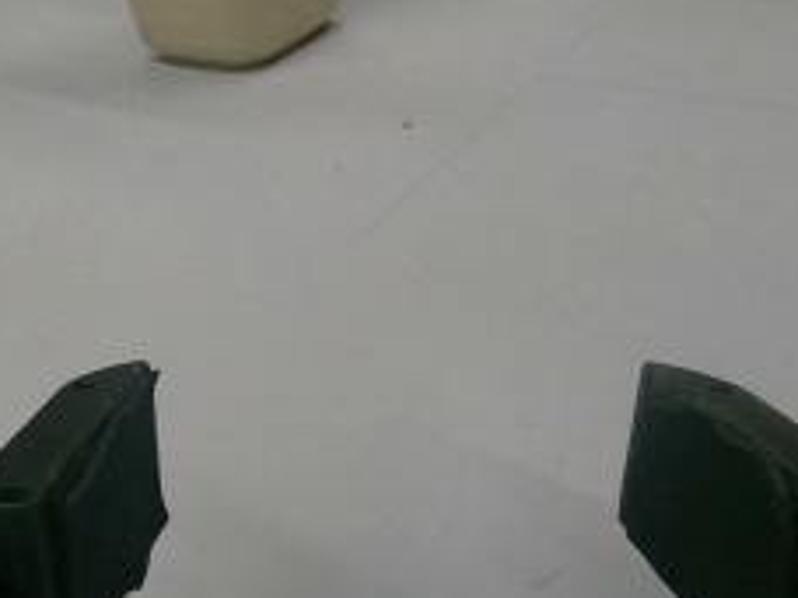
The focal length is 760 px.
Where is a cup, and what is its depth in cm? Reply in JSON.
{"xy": [229, 15], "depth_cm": 32.1}
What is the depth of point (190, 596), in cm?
14.6
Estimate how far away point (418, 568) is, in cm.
14.3
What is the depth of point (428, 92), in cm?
29.9
